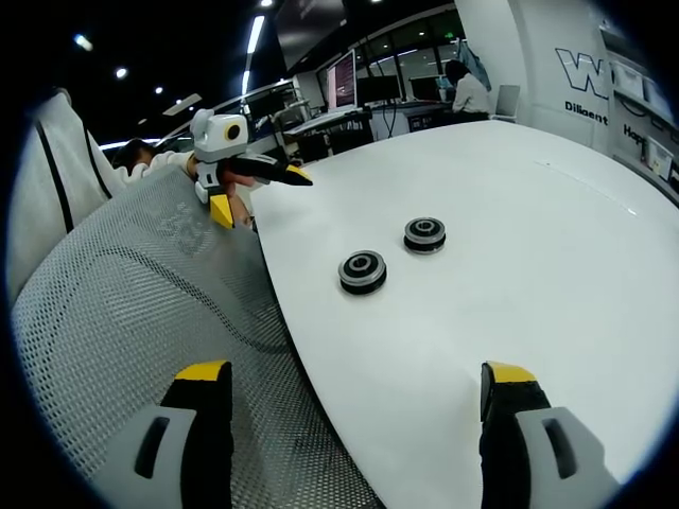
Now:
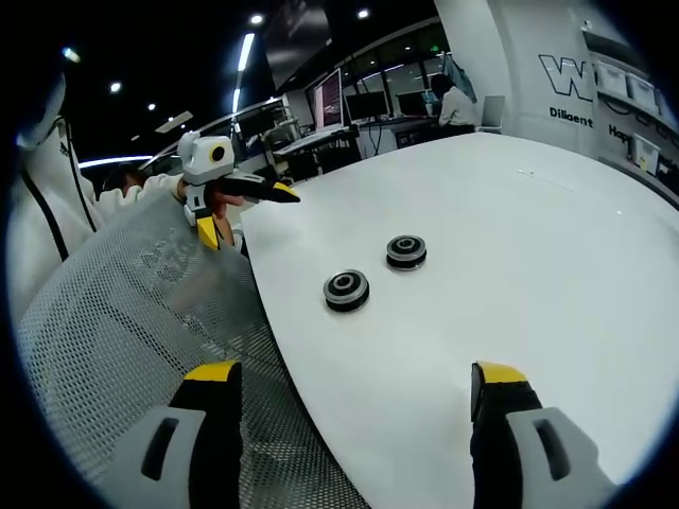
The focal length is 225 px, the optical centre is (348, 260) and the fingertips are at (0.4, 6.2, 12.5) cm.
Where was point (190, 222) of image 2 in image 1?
[201, 199]
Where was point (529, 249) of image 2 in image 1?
[546, 241]
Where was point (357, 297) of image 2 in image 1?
[373, 280]
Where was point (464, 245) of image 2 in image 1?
[482, 231]
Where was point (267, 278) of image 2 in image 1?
[278, 257]
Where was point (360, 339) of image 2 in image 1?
[373, 325]
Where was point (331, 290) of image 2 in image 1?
[347, 271]
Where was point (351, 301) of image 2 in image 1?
[367, 283]
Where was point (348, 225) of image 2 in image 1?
[362, 206]
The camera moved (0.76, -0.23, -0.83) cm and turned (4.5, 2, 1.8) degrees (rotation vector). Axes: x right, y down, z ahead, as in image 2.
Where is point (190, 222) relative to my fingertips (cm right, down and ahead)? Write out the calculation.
Match in image 1: (201, 199)
Lens distortion: too large to triangulate
Estimated depth: about 23.1 cm
Right of the camera: about -20.0 cm
Down from the camera: about -4.9 cm
Offset = (right, down, depth) - fingertips = (-20.0, -4.9, 23.1) - (0.4, 6.2, 12.5) = (-20.4, -11.1, 10.6) cm
Is that point where the fingertips would close? no
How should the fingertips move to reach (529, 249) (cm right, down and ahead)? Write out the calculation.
Match in image 1: (546, 241)
Lens distortion: too large to triangulate
Estimated depth: about 19.7 cm
Right of the camera: about 21.0 cm
Down from the camera: about -1.2 cm
Offset = (right, down, depth) - fingertips = (21.0, -1.2, 19.7) - (0.4, 6.2, 12.5) = (20.6, -7.4, 7.2) cm
Is that point where the fingertips would close? no
